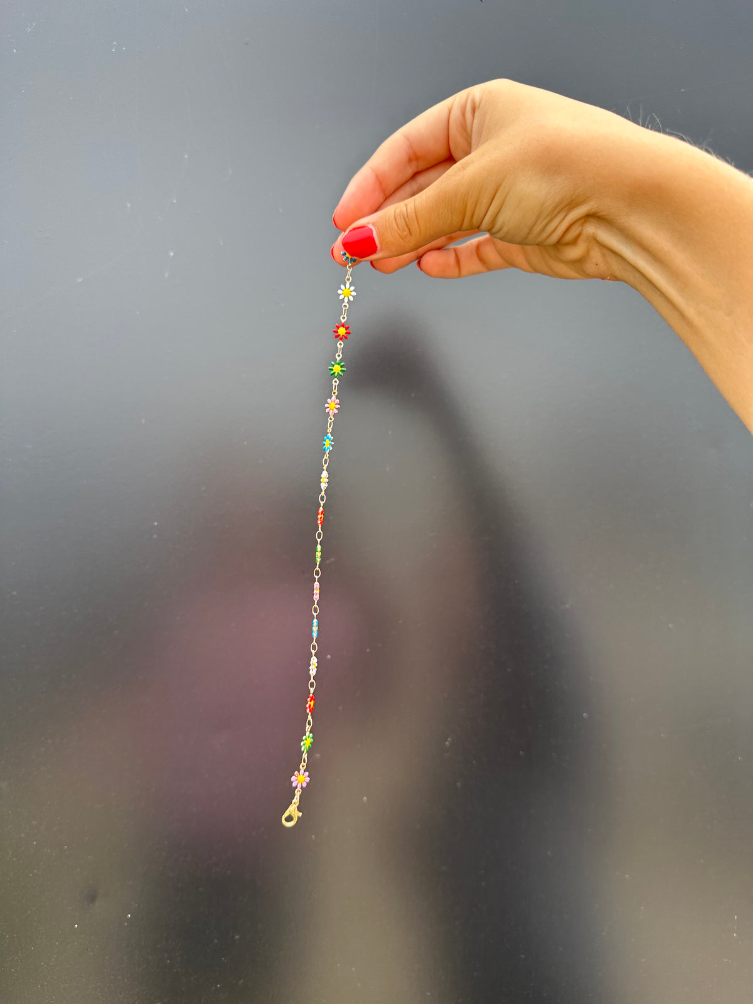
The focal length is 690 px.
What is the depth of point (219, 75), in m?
0.284
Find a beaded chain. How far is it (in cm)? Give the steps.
Position in the image: (326, 448)
Edge pixels: (290, 826), (346, 255)
Span in pixels = √((346 - 290)² + (826 - 255)²) = 574 px
True span ≈ 21.5 cm
Depth = focal length × true span / span in pixels = 690 × 21.5 / 574 = 25.8 cm
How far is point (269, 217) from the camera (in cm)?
27.4
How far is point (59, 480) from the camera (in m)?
0.252
